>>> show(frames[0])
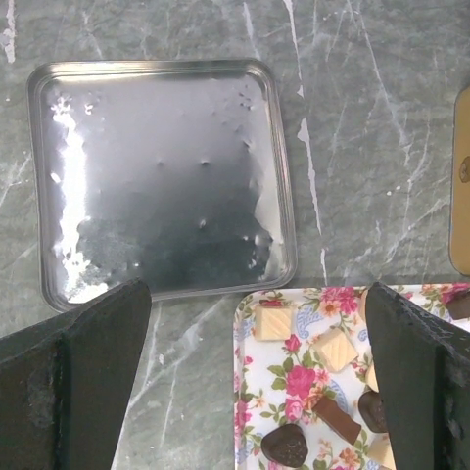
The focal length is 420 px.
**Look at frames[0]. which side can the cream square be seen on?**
Right

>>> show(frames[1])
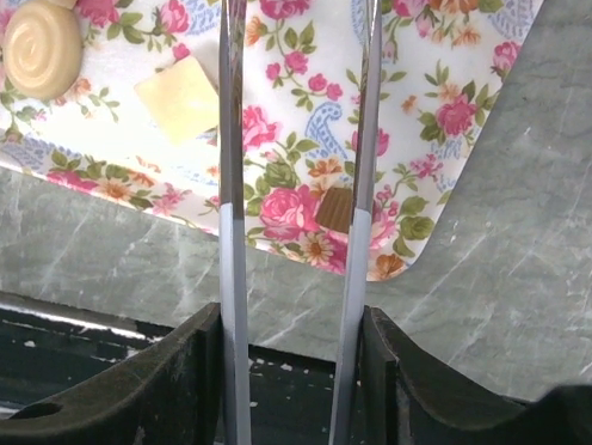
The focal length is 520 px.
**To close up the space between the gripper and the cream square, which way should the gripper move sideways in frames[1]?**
Left

